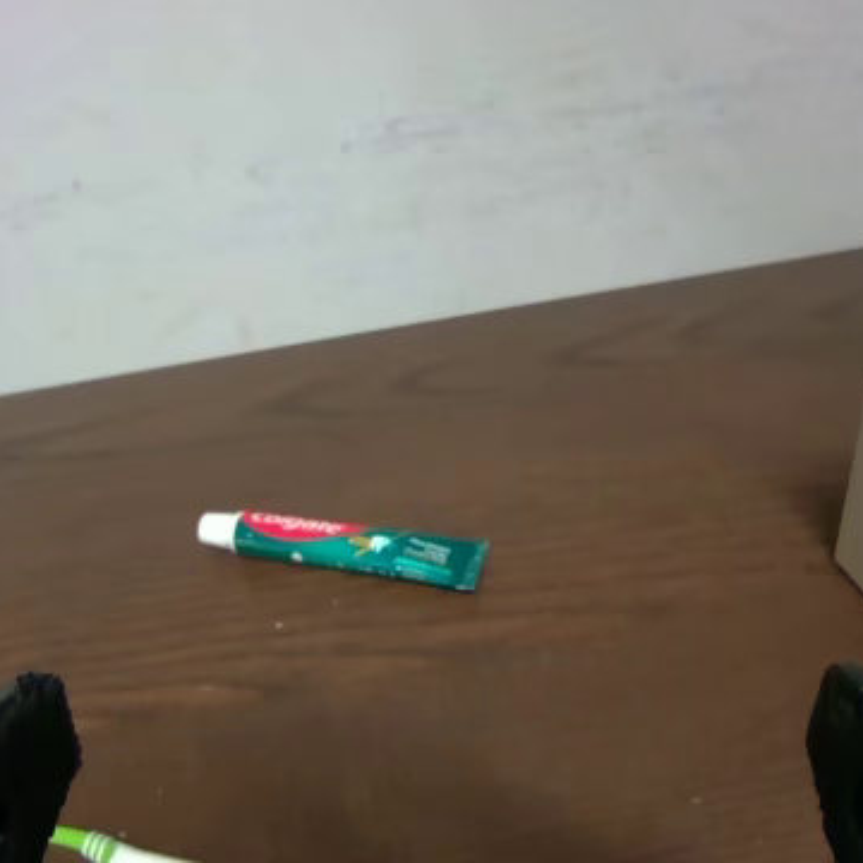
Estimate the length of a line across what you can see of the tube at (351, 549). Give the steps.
Physical size ≈ 14.6 cm
Edges: (197, 530), (480, 566)
Size in pixels = √((480 − 197)² + (566 − 530)²) = 285 px
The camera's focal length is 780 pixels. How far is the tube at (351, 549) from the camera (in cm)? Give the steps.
Distance = focal length × physical size / size in pixels = 780 × 14.6 / 285 = 40.0 cm
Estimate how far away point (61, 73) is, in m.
0.508
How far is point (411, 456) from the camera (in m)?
0.463
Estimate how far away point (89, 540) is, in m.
0.432
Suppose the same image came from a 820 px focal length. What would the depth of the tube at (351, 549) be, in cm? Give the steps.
Distance = focal length × physical size / size in pixels = 820 × 14.6 / 285 = 42.0 cm
